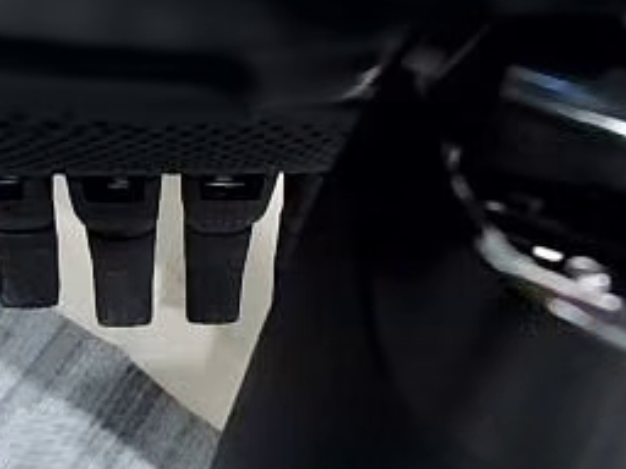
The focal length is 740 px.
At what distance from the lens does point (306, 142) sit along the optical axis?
8.1 cm

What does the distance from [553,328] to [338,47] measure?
0.03 meters

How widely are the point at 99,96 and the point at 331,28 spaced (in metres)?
0.02

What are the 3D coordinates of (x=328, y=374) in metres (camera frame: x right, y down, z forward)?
(0.001, 0.013, 0.066)

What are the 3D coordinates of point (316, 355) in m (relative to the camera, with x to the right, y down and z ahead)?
(0.000, 0.011, 0.068)

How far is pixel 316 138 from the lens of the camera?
0.262ft

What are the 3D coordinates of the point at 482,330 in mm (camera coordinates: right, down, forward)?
(12, 7, 58)

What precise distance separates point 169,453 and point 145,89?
0.57 metres

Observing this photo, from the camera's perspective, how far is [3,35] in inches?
2.14

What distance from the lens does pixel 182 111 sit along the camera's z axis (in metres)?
0.07

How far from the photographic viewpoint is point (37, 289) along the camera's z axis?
0.512ft

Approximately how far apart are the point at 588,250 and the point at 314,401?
26 millimetres

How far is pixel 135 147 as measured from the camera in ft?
0.26

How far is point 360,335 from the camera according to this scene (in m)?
0.06

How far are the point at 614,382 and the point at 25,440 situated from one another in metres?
0.57

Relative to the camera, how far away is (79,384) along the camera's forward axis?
0.58 metres

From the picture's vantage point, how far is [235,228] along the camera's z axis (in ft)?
0.47

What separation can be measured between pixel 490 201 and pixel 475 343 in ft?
0.04
